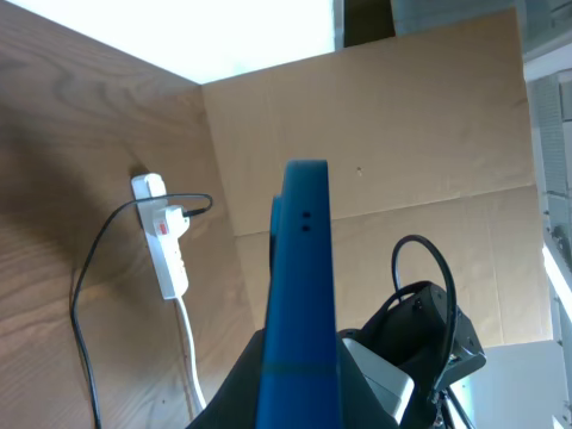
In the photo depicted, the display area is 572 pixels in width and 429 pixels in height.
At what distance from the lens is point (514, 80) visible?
84.2 cm

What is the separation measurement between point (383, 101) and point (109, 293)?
0.72 metres

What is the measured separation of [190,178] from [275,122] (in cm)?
27.5

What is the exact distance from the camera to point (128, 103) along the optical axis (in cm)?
64.9

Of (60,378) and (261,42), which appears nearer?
(60,378)

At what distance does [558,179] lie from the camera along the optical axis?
9.044 feet

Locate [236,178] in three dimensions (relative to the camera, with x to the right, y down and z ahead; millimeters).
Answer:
(-130, -96, 1036)

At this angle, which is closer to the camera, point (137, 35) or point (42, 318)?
point (42, 318)

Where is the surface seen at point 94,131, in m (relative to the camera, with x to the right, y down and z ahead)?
(-0.264, -0.115, 0.544)

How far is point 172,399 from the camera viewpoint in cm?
61.5

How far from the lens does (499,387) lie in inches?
129.99

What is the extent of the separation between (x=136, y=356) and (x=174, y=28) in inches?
19.54

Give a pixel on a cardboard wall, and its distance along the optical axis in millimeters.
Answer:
(393,132), 923 millimeters

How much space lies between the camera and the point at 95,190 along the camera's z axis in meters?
0.52

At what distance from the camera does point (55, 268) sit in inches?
16.96

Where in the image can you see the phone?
(300, 299)

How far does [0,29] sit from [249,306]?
2.751 feet

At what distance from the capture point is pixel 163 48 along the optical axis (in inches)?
27.20
